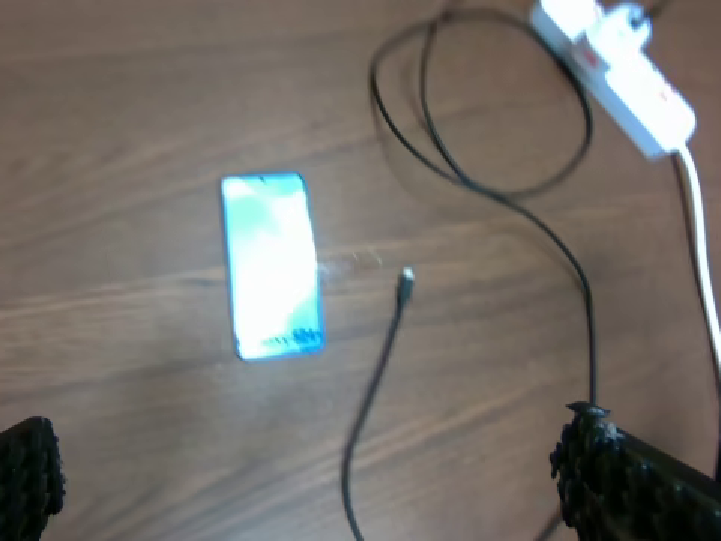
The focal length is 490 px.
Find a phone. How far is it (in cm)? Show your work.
Pixel: (268, 227)
Endpoints: (262, 174), (281, 356)
Size in pixels = √((281 - 262)² + (356 - 174)²) = 183 px
Physical size ≈ 16.1 cm
Depth = focal length × physical size / size in pixels = 490 × 16.1 / 183 = 43.1 cm
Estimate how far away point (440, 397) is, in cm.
43.6
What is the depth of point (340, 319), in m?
0.433
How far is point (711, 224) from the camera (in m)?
0.514
